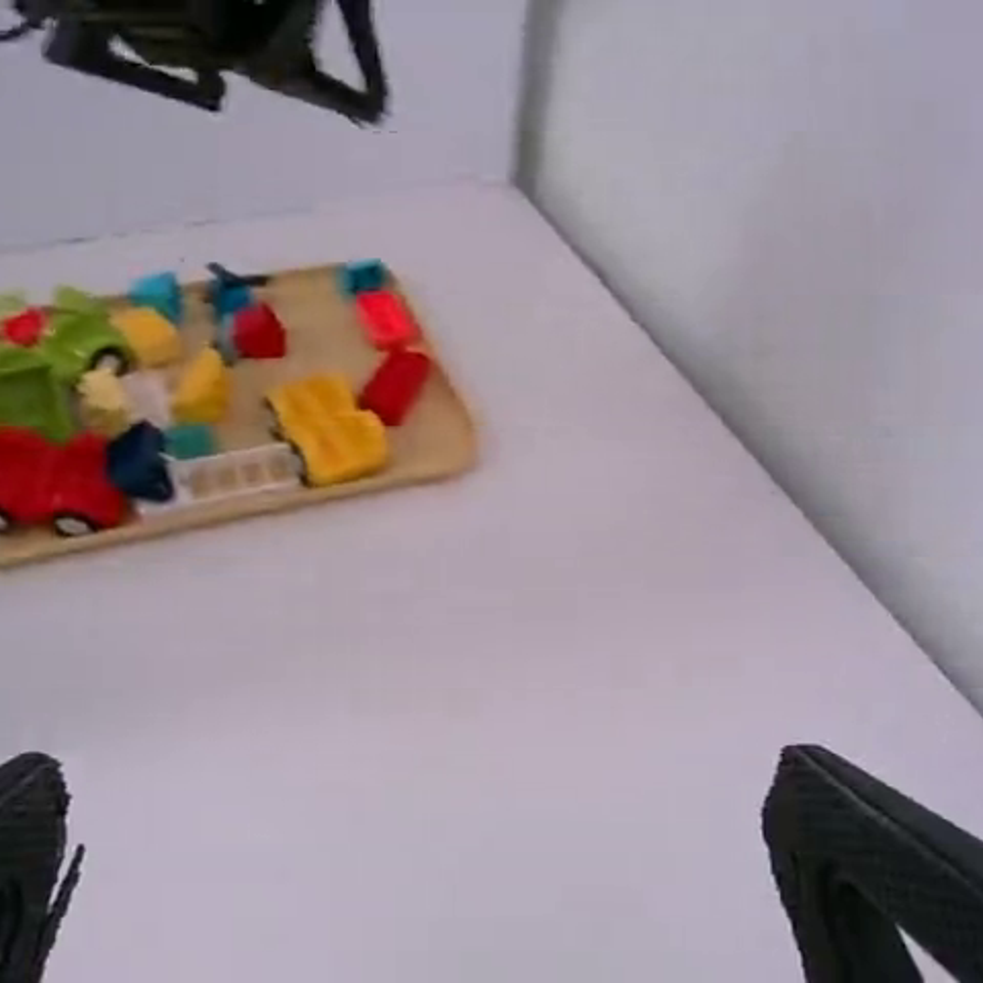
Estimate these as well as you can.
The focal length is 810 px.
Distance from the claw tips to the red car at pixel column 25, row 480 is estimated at forty-four centimetres.
